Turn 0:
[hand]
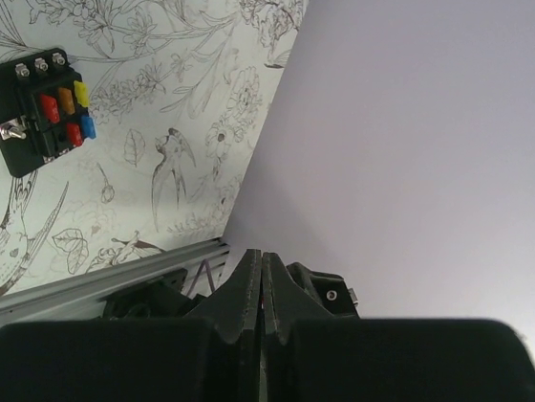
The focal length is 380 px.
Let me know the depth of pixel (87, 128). 31.4 cm from the camera.
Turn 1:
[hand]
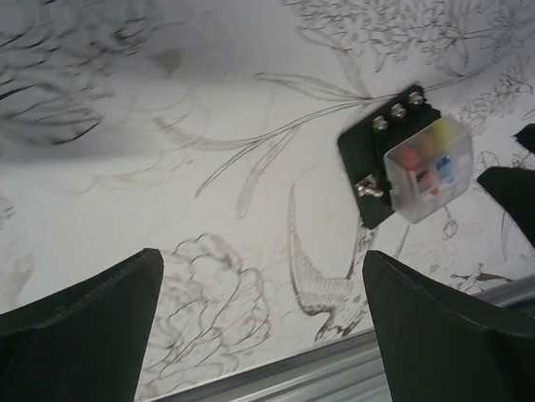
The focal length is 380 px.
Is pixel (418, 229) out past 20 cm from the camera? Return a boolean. True
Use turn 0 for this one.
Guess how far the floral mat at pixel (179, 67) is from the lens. 44.2 cm or so.
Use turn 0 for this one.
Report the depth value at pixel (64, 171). 34.3 cm from the camera.
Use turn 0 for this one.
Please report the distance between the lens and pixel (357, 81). Close to 72.1 cm.
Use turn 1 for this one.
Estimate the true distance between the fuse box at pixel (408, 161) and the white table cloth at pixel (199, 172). Roughly 12.9 cm.
